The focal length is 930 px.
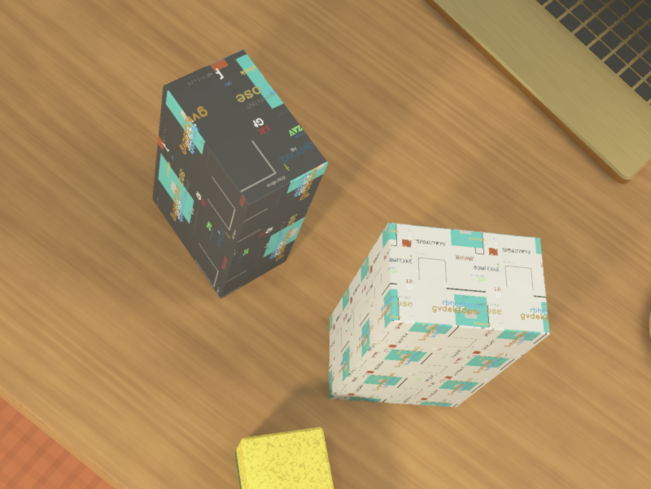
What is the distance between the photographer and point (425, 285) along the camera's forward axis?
21.77 inches

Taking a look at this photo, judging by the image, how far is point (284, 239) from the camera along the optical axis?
673mm

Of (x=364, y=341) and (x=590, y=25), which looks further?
(x=590, y=25)

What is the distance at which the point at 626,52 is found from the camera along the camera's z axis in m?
0.88

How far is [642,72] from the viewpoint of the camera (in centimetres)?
87.0

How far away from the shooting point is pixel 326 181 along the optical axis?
76.6 centimetres

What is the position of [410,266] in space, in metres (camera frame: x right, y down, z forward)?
(0.051, 0.013, 0.556)

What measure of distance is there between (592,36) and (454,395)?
0.40 meters

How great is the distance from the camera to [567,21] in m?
0.88

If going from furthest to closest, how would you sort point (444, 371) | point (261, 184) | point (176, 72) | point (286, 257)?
point (176, 72), point (286, 257), point (444, 371), point (261, 184)

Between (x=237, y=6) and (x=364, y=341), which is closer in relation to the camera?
(x=364, y=341)

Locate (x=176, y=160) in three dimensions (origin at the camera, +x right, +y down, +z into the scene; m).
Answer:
(-0.101, -0.057, 0.634)

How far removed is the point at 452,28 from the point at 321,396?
375 mm

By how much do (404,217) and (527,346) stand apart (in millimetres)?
216

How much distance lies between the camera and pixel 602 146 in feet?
2.71

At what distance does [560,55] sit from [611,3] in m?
0.09

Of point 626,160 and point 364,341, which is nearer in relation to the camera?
point 364,341

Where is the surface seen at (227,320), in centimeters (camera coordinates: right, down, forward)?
(-7.3, 5.7, 69.8)

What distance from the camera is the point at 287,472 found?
0.62 metres

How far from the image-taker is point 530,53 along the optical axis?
2.799 feet

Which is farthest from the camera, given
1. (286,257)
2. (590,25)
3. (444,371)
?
(590,25)

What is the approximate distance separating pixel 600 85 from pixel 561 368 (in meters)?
0.28

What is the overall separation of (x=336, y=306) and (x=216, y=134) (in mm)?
179
